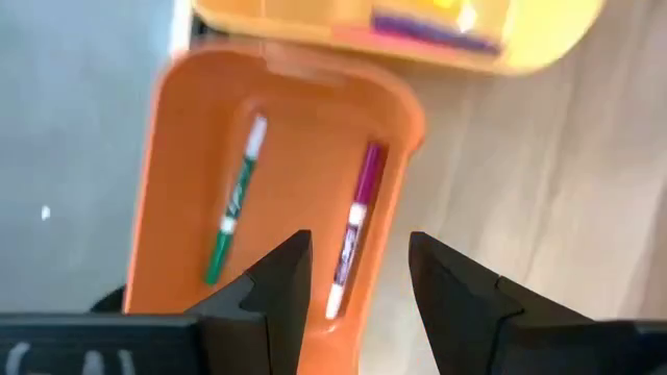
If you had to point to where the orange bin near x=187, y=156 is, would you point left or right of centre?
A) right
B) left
B
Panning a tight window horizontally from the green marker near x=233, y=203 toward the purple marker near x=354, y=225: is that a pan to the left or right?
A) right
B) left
A
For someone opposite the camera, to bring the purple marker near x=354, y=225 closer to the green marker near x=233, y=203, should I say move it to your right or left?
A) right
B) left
A
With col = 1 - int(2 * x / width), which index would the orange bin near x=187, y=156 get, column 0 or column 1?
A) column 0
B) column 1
B
